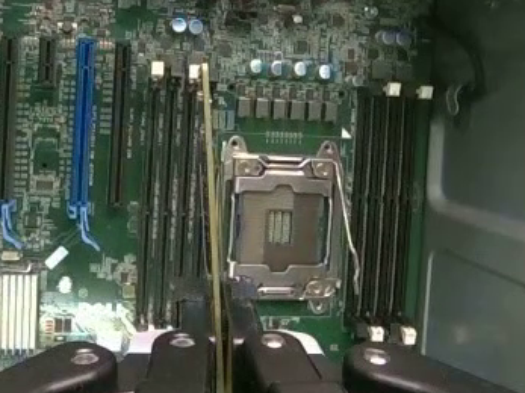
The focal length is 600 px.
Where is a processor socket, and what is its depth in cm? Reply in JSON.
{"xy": [283, 215], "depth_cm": 34.8}
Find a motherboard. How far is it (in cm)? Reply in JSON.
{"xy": [35, 102], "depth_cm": 33.0}
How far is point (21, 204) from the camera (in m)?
0.330
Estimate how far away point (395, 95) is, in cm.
34.1
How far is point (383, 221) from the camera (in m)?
0.357
